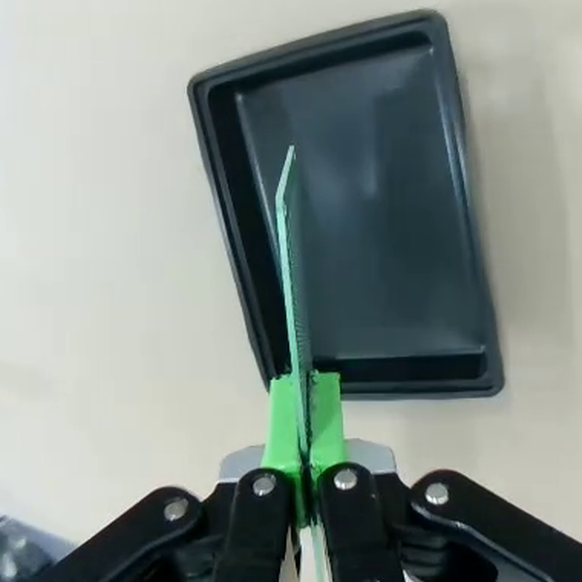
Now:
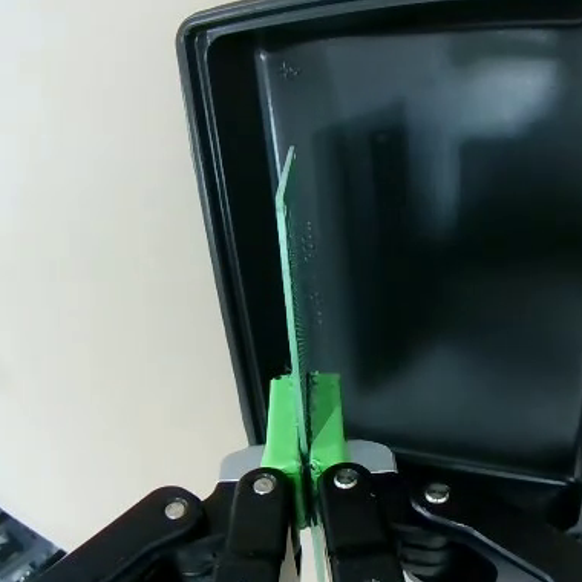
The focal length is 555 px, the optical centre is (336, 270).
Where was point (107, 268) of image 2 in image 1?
[138, 266]
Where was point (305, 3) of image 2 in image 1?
[264, 61]
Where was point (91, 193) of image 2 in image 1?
[124, 211]
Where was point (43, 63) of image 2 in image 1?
[81, 120]
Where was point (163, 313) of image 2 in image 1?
[183, 291]
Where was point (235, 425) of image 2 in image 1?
[242, 371]
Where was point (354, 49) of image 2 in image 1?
[297, 87]
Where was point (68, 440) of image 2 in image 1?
[104, 429]
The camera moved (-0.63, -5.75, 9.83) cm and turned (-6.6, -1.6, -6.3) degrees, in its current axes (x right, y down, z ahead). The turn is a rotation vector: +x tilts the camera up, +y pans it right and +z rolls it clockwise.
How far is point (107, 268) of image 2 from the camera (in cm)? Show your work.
In image 1: (138, 266)
Lens distortion: too large to triangulate
Depth ~ 26.3 cm
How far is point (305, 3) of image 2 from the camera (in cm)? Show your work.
In image 1: (264, 61)
Lens distortion: too large to triangulate
Depth ~ 14.3 cm
